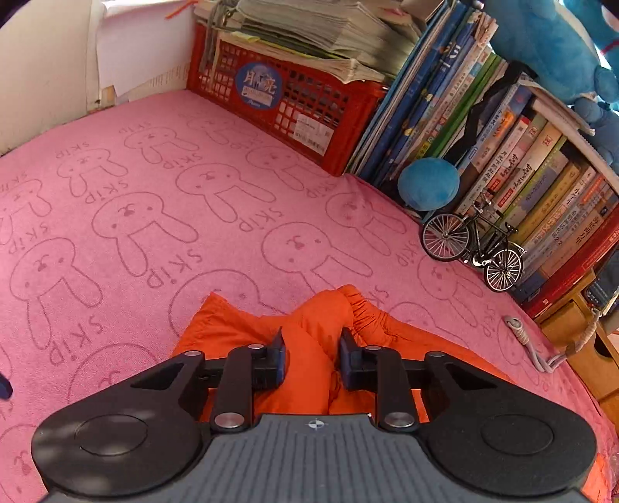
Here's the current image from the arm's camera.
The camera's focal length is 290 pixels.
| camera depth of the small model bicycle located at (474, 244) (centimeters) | 33.3 |
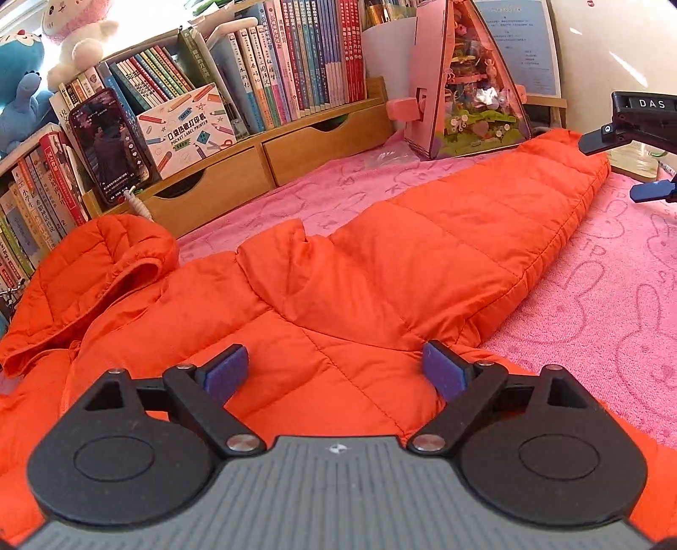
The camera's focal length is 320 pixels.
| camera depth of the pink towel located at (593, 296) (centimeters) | 15.0 |
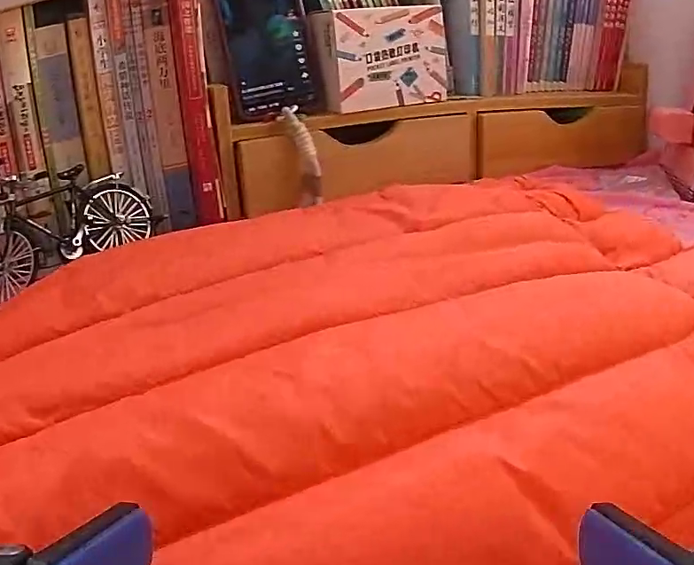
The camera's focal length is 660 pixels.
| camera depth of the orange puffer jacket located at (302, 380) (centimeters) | 19.1 |
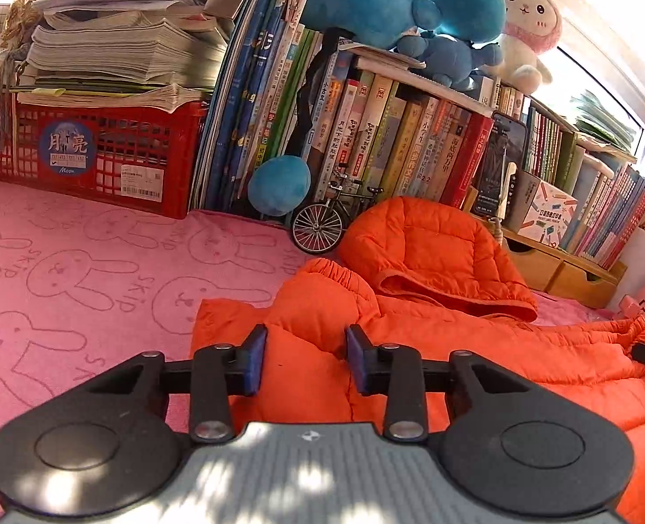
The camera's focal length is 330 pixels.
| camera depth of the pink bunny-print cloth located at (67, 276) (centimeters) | 22.7 |
